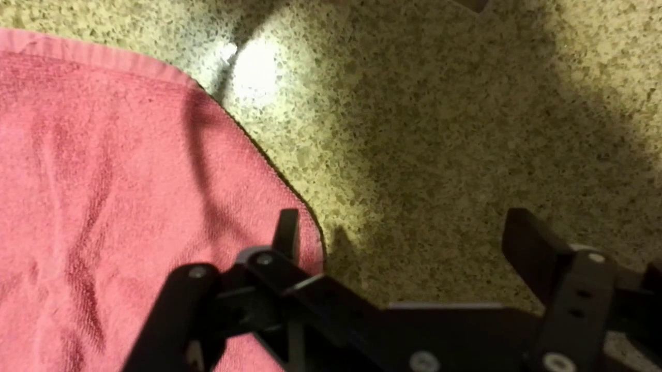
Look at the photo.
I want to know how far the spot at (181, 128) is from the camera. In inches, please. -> Roughly 9.1 in
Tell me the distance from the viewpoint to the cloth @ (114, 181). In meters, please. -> Roughly 0.242 m
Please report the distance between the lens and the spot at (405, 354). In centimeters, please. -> Roughly 7.1 cm
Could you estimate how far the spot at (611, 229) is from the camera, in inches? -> Roughly 10.1 in
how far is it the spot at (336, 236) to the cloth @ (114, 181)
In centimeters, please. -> Roughly 14.7 cm
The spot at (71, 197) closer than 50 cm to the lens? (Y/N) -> Y
